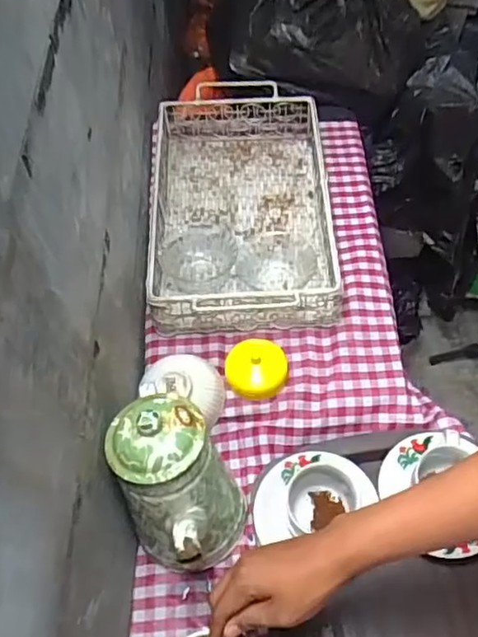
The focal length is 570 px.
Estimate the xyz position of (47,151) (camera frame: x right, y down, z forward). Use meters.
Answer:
(-0.150, -0.132, 0.469)

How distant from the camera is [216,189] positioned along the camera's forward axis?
3.127 ft

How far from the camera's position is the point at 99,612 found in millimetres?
516

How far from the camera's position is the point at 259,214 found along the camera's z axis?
36.37 inches

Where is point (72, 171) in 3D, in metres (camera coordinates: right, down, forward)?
(-0.149, -0.133, 0.537)

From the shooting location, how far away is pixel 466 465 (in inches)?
17.77

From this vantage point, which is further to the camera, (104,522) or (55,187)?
(104,522)

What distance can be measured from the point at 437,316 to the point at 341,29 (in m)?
0.935

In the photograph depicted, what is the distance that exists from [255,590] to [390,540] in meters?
0.121

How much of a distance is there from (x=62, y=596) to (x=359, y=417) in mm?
419

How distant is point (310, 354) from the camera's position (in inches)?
30.31

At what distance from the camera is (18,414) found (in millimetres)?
378

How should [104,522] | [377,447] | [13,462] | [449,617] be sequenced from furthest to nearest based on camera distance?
1. [377,447]
2. [449,617]
3. [104,522]
4. [13,462]

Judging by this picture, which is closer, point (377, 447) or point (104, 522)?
point (104, 522)

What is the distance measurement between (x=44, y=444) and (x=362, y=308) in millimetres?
507

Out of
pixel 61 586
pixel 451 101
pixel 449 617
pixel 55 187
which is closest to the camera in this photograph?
pixel 61 586

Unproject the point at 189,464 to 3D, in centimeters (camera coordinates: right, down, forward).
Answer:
(-4.5, 13.6, 53.6)

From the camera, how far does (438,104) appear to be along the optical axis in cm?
105.3

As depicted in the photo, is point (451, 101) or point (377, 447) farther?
point (451, 101)

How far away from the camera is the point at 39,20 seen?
47.7 cm

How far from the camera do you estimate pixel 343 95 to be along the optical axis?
1.059 meters

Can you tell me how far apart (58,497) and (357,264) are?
0.561 m

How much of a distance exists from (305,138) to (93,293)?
58.9cm
